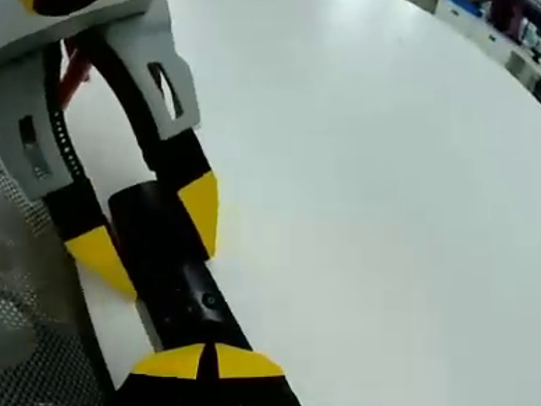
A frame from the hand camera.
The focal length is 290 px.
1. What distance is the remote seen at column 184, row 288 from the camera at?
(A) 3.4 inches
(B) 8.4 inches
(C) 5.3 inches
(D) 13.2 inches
(C)
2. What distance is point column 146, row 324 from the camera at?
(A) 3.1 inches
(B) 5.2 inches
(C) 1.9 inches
(B)
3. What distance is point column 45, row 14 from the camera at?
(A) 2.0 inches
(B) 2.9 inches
(A)
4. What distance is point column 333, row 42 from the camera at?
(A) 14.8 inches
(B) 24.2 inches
(A)
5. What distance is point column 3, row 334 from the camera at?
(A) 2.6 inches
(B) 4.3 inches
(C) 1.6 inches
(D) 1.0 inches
(B)
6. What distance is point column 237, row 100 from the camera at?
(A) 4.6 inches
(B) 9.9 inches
(B)
